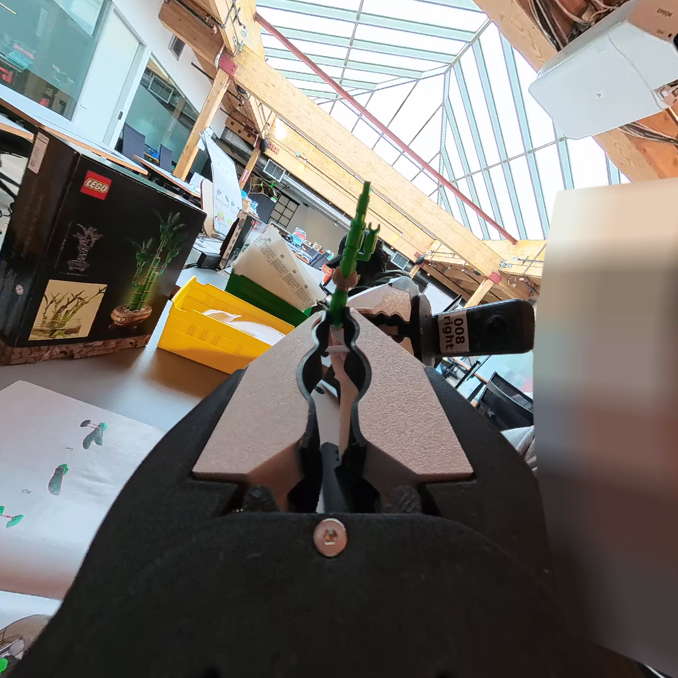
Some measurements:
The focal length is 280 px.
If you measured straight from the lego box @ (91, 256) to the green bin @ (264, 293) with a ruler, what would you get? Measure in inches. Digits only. 22.4
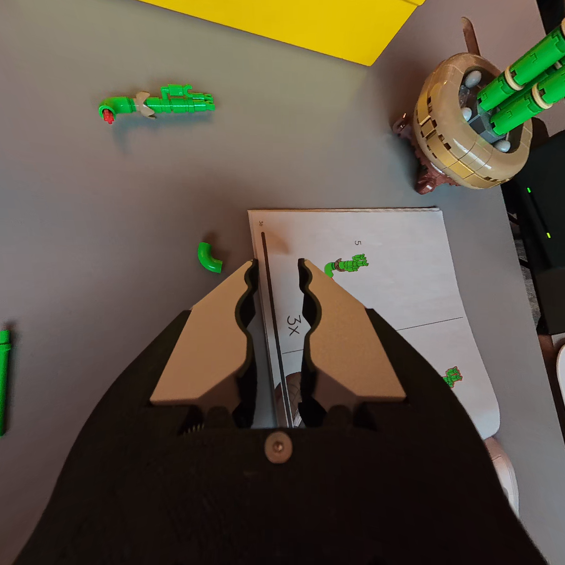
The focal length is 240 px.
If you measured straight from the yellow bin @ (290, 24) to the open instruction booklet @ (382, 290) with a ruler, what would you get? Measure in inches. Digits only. 8.4
